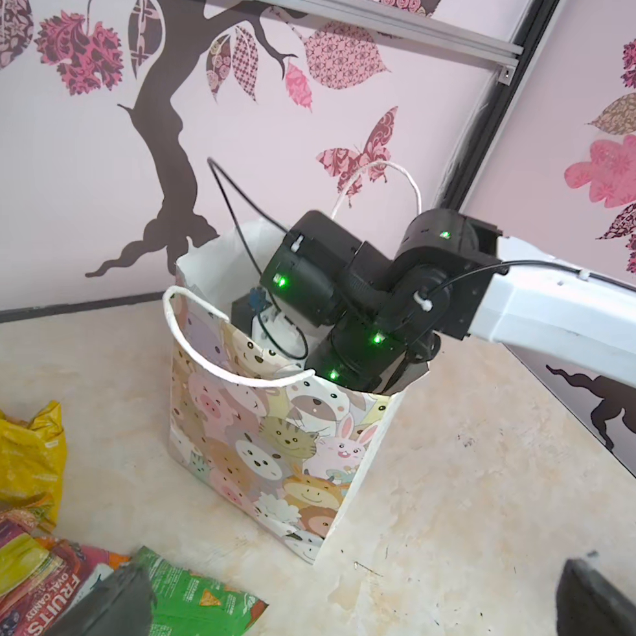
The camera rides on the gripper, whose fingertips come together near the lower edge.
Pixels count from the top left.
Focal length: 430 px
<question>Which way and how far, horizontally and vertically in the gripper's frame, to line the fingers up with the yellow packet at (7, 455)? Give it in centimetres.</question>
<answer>31.4 cm to the left; 18.3 cm down</answer>
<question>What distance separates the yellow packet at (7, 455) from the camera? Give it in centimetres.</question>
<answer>40.4 cm</answer>
